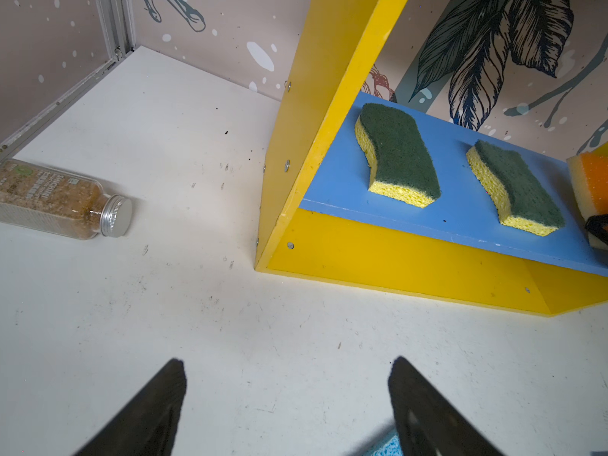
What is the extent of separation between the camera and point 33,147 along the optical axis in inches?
11.58

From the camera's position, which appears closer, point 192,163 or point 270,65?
point 192,163

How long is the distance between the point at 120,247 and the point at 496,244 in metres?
0.40

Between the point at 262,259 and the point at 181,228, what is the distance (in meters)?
0.11

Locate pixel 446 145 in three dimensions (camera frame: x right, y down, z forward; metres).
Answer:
(0.184, -0.102, 0.349)

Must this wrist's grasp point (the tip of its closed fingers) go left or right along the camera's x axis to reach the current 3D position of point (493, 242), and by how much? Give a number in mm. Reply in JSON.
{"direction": "right", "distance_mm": 200}

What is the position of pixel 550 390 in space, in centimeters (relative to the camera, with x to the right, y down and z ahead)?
(34.4, 21.3, 39.5)

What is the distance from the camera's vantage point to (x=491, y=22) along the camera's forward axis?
0.45 m

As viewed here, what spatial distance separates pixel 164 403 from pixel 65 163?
0.36m

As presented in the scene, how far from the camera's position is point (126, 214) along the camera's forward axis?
0.891ft

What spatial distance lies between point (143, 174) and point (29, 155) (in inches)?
5.02

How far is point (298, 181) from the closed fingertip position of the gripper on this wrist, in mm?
130

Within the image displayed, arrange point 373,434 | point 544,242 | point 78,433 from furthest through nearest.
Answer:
point 544,242 > point 373,434 > point 78,433

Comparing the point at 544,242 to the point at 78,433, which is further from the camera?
the point at 544,242

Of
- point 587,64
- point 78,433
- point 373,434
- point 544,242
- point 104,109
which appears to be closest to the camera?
point 78,433

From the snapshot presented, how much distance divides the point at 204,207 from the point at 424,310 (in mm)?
340

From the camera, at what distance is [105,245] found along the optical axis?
27.1 centimetres

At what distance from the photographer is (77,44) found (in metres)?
0.40

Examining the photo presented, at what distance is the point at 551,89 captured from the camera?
52.1 cm

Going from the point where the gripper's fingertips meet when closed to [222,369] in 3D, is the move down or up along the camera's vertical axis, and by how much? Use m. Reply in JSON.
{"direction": "down", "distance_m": 0.084}

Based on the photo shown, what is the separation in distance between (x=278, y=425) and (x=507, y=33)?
650mm

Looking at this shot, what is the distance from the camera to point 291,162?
0.22 m

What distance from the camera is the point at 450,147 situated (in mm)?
351

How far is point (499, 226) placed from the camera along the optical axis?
296 mm

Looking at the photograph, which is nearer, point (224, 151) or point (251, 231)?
point (251, 231)

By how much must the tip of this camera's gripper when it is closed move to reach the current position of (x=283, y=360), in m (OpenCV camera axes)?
(-0.016, 0.086, 0.187)

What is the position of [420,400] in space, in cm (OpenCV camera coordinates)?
(3.3, 4.6, 7.7)
